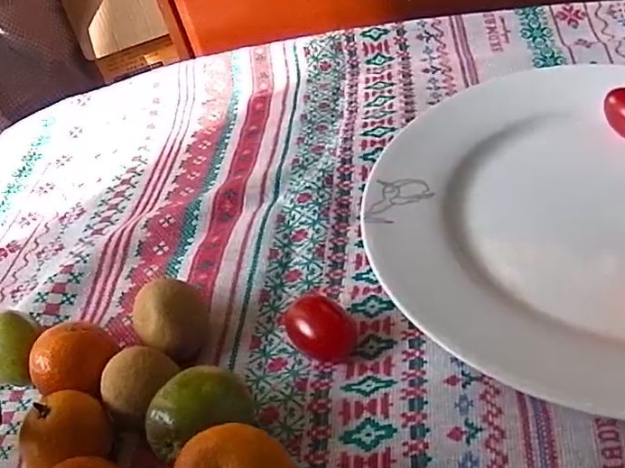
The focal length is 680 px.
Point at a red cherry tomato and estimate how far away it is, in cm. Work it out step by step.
Location: (321, 328)
Opposite edges: (289, 307), (352, 349)
Span in pixels = sqrt((352 - 289)^2 + (349 - 307)^2) = 76 px
Actual span: about 2.5 cm
Distance from the camera = focal length * actual span / span in pixels = 680 * 2.5 / 76 = 22.4 cm
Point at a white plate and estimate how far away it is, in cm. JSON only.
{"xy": [512, 223], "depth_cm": 22.9}
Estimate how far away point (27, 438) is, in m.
0.21
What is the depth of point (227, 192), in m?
0.30
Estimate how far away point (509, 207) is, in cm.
23.5
